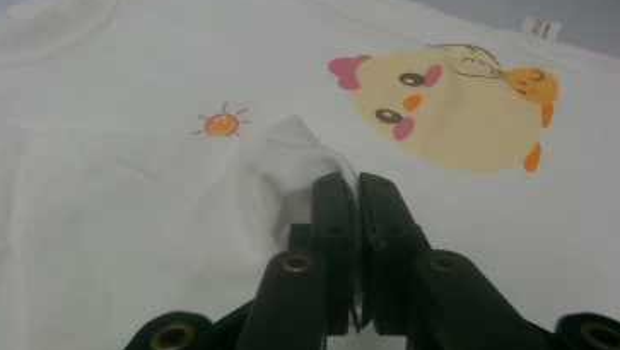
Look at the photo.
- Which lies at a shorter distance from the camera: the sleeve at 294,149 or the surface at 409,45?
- Closer: the sleeve at 294,149
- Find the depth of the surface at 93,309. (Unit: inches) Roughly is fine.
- 5 inches or so.
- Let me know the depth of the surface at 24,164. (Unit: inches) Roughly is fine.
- Close to 6 inches.
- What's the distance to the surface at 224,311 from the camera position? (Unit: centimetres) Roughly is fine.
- Looks like 12 centimetres.
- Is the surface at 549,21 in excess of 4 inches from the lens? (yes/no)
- yes
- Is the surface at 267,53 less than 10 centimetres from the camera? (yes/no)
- no
